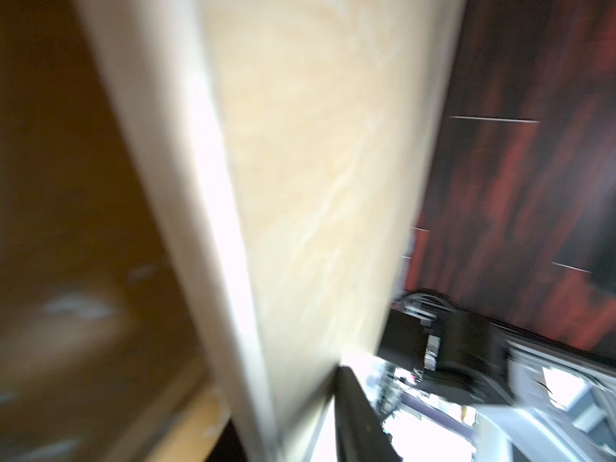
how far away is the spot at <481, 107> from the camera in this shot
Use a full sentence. From the lens, the spot at <481, 107> is about 44.1cm away.
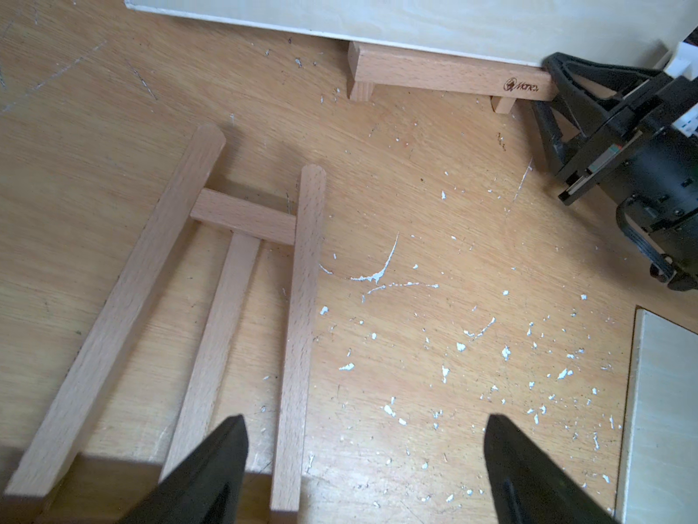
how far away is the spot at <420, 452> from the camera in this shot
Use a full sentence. From the lens, the spot at <420, 452> is about 24.1cm away.
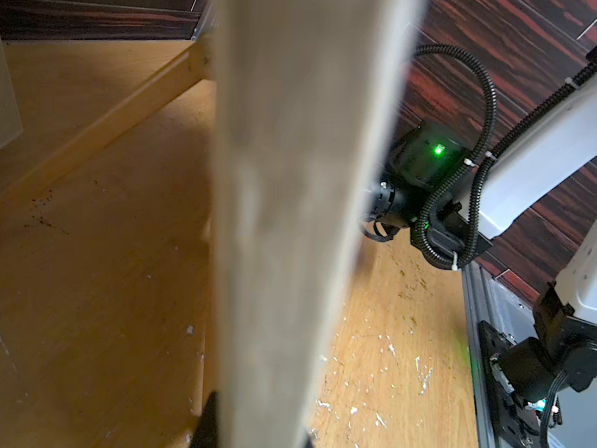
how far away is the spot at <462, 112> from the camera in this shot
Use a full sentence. From the lens, the spot at <462, 112> is about 71.4cm away.
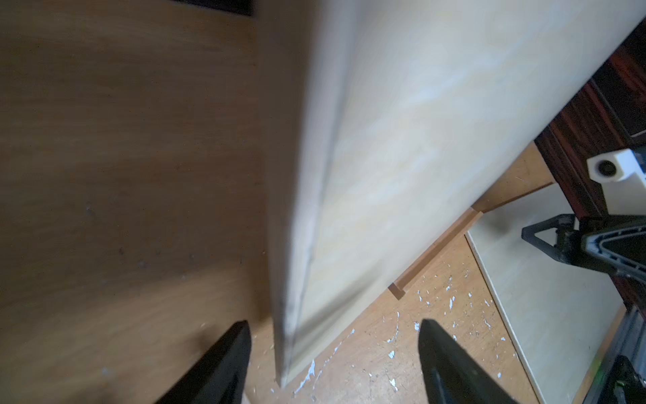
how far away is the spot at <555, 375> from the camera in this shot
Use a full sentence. From the lens, the spot at <555, 375> is about 37.2cm away.
